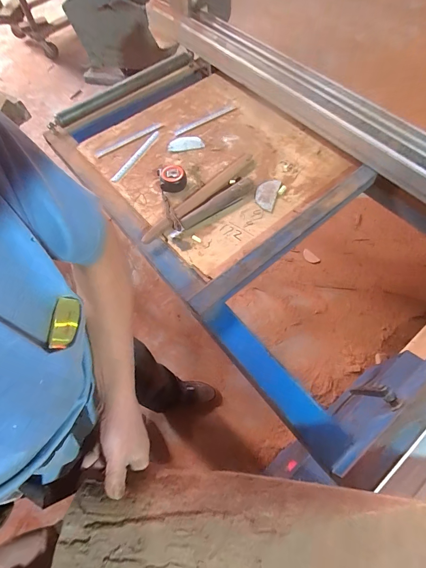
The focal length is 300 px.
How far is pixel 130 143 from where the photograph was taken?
0.77 m

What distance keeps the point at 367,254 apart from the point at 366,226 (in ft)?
0.60

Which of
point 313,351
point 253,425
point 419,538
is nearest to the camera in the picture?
point 419,538

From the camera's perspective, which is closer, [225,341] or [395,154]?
[225,341]

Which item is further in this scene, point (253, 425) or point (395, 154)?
point (253, 425)

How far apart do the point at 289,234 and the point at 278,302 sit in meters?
0.88

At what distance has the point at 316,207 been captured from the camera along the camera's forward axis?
0.64 meters

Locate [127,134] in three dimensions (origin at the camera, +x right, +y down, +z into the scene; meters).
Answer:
(-0.232, -0.406, 0.807)

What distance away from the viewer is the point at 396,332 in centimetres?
133.7

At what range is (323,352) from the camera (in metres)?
1.33

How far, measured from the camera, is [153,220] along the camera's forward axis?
2.171 ft

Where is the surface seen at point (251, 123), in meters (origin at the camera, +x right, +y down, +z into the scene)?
(0.103, -0.428, 0.792)

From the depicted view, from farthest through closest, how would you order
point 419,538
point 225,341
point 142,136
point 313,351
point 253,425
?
point 313,351 → point 253,425 → point 142,136 → point 225,341 → point 419,538

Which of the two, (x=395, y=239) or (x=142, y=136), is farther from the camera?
(x=395, y=239)

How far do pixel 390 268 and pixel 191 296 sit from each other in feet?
4.37

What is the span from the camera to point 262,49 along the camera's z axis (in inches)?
29.66

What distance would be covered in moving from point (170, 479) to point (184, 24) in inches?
44.82

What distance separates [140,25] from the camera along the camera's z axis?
4.338 ft

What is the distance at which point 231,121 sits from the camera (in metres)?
0.79

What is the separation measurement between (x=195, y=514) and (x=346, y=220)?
5.117 ft

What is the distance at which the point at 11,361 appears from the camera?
24.6 centimetres

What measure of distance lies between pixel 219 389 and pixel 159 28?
134.4 centimetres

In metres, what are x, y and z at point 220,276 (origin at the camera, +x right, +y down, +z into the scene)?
(0.015, -0.015, 0.570)
